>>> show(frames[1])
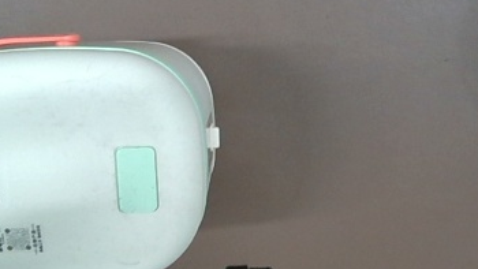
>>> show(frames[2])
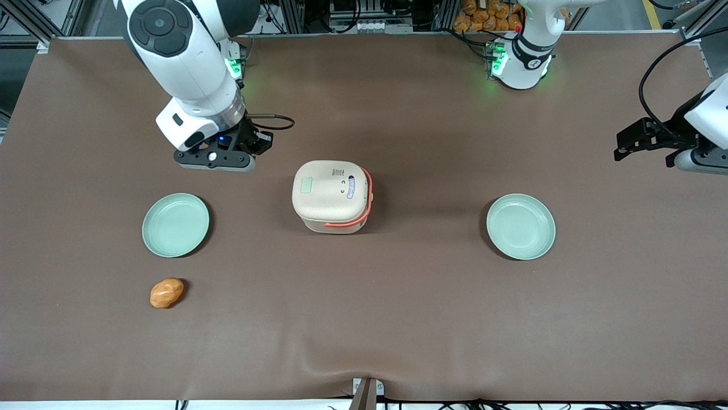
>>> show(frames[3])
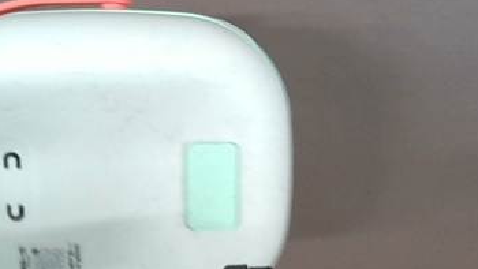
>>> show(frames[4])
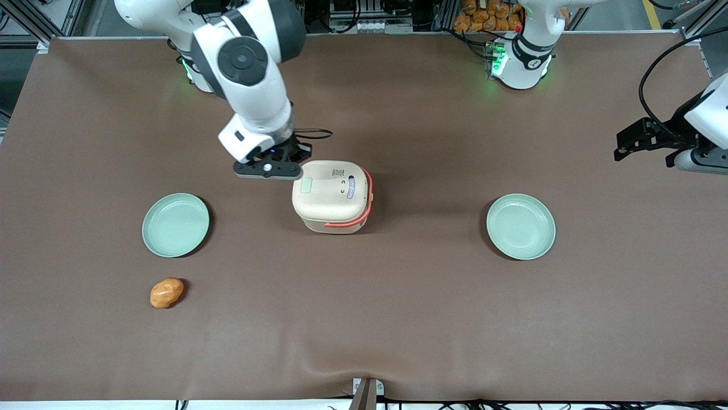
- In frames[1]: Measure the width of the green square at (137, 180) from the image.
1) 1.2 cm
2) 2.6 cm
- 2) 2.6 cm
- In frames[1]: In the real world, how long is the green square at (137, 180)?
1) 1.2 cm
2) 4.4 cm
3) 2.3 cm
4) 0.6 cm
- 2) 4.4 cm
